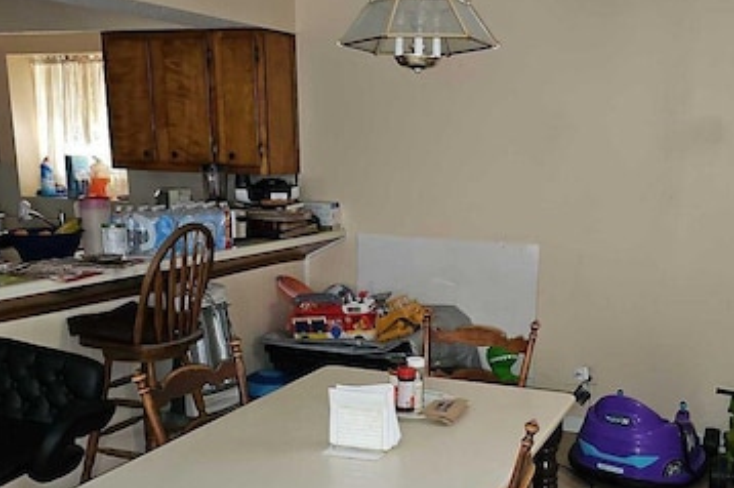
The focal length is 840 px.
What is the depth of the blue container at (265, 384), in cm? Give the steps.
Edges: (247, 393), (286, 376)
Actual size ≈ 21.8 cm
Apparent size = √((286 - 247)² + (393 - 376)²) = 43 px
Depth = focal length · actual size / apparent size = 840 · 21.8 / 43 = 425.9 cm
